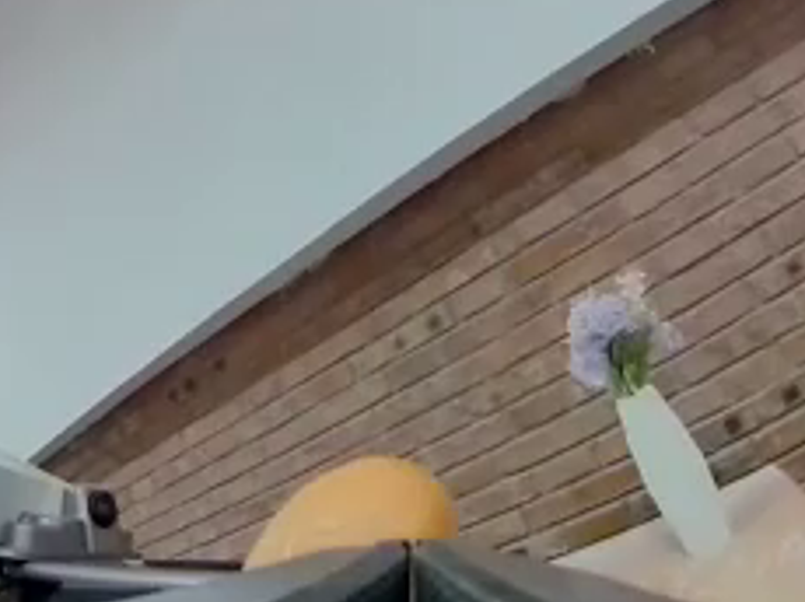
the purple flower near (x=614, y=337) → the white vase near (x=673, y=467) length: 170 mm
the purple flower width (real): 117 mm
